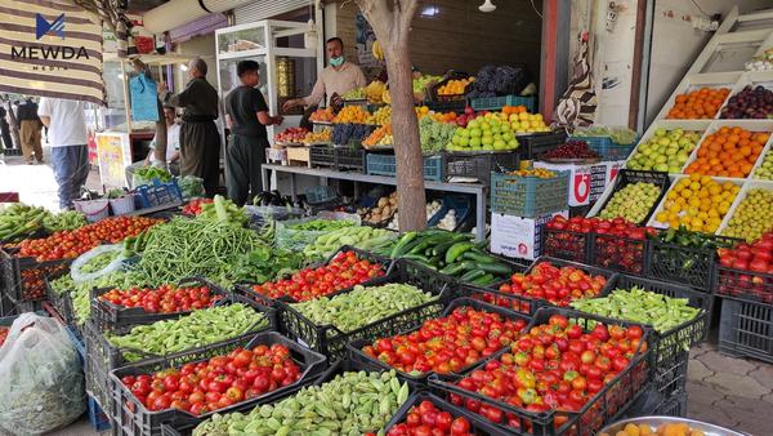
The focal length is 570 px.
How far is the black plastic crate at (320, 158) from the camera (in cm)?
702.0
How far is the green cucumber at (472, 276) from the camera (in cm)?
357.6
